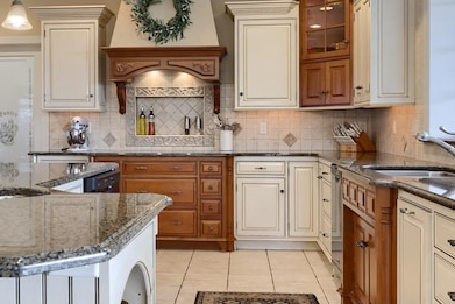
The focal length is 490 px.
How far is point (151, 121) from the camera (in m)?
5.22
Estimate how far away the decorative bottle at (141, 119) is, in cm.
522.3
